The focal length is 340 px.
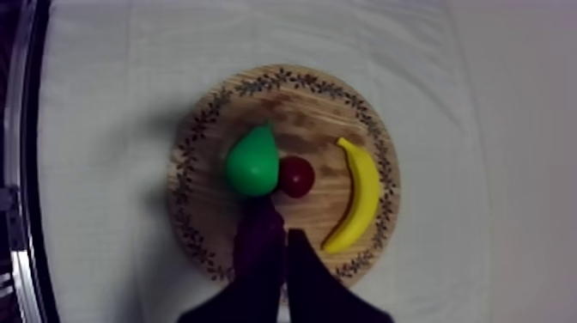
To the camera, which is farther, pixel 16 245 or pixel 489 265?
pixel 489 265

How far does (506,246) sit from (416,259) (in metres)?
0.184

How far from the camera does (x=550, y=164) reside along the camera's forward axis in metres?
0.397

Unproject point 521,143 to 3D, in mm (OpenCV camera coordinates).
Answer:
(357, -32, 445)

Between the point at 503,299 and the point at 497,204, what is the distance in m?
0.178

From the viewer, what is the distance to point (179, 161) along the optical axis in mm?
369

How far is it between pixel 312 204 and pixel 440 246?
9.03 inches

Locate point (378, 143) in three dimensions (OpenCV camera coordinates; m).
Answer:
(0.110, -0.026, 0.451)

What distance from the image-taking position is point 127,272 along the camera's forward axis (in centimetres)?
34.5

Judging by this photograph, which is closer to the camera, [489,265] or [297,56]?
[297,56]

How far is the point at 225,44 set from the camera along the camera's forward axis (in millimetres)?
405

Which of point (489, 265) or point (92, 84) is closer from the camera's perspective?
point (92, 84)

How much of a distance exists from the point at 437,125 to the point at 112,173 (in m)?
0.470

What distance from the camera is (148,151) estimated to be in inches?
14.43

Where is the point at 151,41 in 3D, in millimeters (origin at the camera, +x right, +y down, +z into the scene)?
(-186, -154, 375)

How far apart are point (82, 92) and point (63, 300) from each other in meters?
0.262

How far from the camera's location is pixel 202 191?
0.377 metres

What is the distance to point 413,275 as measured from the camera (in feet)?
1.517

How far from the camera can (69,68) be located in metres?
0.339

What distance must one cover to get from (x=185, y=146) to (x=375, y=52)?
0.304 meters

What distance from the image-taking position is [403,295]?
0.454 metres
